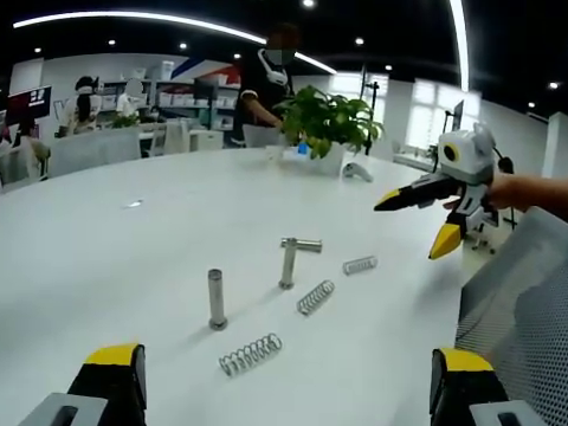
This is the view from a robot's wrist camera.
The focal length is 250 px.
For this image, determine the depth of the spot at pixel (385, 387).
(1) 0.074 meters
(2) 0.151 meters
2
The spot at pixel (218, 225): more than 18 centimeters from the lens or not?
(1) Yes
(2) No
1
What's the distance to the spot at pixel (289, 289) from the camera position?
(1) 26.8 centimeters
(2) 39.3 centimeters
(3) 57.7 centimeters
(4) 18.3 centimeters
1
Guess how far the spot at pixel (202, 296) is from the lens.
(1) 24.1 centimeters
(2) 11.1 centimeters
1
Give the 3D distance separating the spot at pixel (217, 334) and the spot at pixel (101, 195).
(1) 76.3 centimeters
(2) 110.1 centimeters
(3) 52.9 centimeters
3
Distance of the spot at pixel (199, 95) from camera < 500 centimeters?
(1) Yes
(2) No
1
